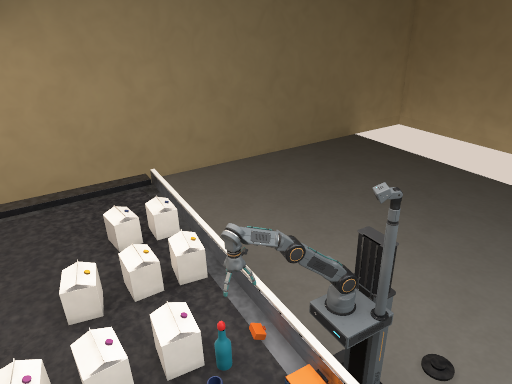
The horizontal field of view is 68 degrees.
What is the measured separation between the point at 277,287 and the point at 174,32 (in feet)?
13.097

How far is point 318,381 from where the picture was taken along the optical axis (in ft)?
5.350

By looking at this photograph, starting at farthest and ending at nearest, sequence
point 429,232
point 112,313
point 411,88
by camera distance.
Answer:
1. point 411,88
2. point 429,232
3. point 112,313

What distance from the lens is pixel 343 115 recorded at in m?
7.725

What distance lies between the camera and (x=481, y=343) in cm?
292.8

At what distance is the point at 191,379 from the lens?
5.601 ft

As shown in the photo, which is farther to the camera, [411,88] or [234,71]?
[411,88]

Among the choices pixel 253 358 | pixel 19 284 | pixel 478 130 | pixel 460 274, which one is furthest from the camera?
pixel 478 130

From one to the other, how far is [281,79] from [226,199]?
103.52 inches

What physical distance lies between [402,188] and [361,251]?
385.7 centimetres

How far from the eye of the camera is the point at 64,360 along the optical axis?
1821mm

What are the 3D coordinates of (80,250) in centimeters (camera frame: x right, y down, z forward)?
(-124.6, 41.5, 268.9)

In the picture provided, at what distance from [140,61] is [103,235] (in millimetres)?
3390

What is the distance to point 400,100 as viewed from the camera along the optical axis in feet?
27.630

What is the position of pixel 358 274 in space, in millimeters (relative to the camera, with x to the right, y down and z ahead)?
(568, 457, 2100)

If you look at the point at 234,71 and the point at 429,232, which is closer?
the point at 429,232

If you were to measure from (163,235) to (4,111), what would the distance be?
348.2 centimetres

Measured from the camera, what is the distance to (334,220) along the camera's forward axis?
4.726 meters

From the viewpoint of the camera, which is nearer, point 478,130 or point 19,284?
point 19,284

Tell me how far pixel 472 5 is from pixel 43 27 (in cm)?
687.8

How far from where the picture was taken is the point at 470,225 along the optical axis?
178.35 inches

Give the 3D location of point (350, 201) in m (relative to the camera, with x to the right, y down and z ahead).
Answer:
(1.295, 0.130, 5.190)

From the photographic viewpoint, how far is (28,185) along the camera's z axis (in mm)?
5245
